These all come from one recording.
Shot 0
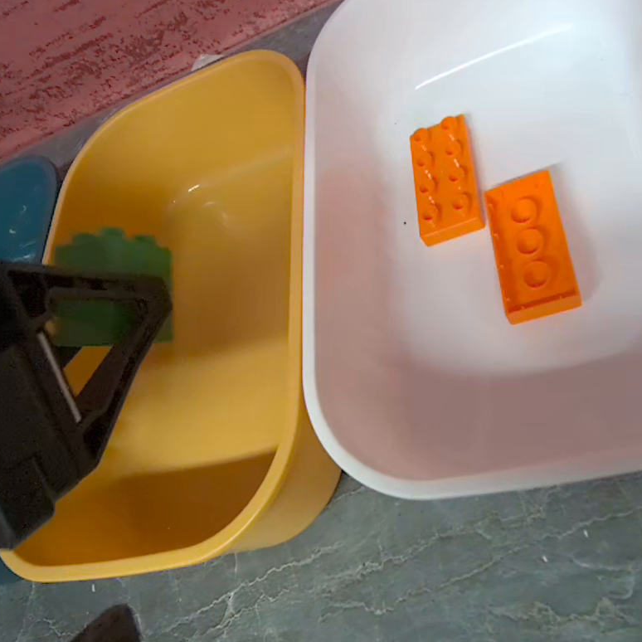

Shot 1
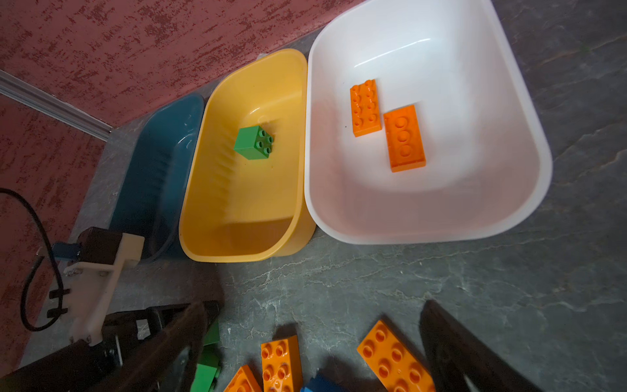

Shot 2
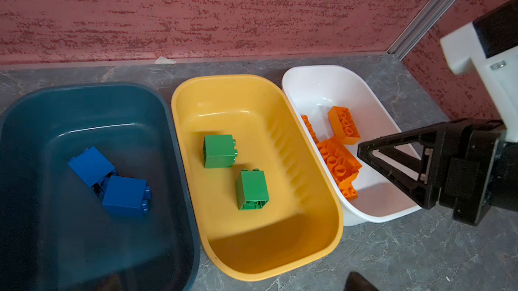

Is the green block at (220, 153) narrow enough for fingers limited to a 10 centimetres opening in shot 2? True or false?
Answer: true
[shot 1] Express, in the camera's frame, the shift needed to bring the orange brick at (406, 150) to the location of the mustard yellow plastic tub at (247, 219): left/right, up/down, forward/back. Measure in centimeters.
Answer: left by 18.1; down by 7.4; forward by 7.8
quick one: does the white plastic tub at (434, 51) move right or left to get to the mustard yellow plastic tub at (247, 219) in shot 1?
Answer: left
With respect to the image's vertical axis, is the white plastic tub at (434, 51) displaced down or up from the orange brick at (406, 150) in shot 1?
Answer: up
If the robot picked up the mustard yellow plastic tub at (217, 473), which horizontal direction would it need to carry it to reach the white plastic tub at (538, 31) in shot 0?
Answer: right
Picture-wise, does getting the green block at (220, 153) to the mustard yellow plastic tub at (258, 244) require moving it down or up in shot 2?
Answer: down
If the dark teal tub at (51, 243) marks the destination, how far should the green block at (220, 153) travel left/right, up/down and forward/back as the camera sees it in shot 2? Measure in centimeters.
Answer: left by 17.1; down by 8.8; back by 6.1
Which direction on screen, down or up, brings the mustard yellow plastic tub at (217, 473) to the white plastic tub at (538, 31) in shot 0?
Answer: up
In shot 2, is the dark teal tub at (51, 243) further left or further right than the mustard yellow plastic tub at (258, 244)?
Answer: left
